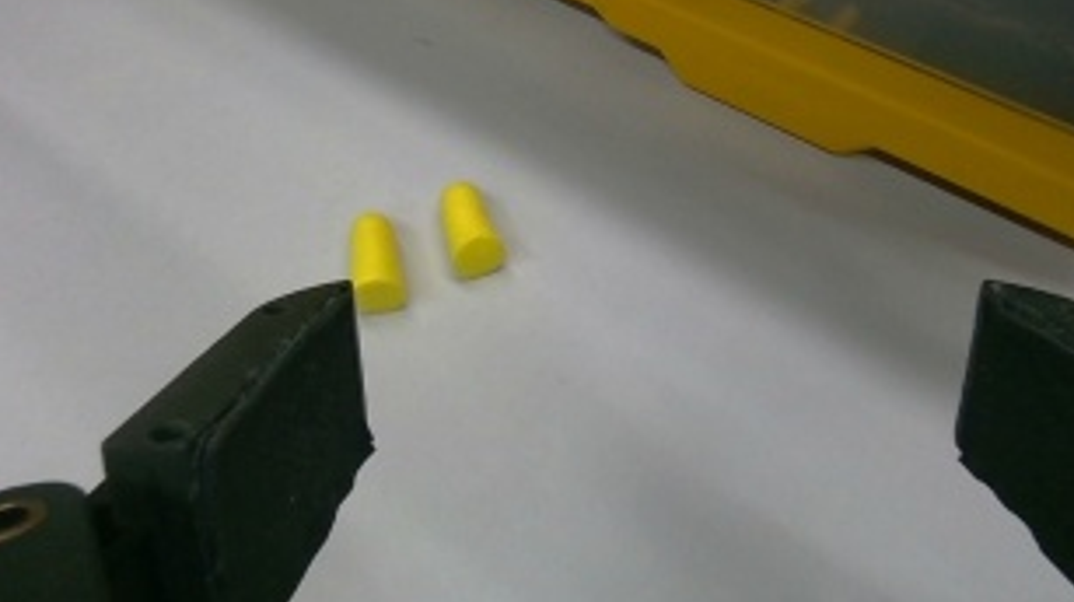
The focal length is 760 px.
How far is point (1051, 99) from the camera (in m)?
0.167
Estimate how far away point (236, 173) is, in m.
0.194
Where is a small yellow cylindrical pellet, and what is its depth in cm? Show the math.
Location: (474, 243)
Endpoints: (455, 187), (484, 274)
Span in pixels = sqrt((484 - 455)^2 + (274 - 187)^2) = 92 px
Physical span ≈ 2.2 cm
Depth = focal length * physical span / span in pixels = 760 * 2.2 / 92 = 18.2 cm
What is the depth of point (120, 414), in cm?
15.5
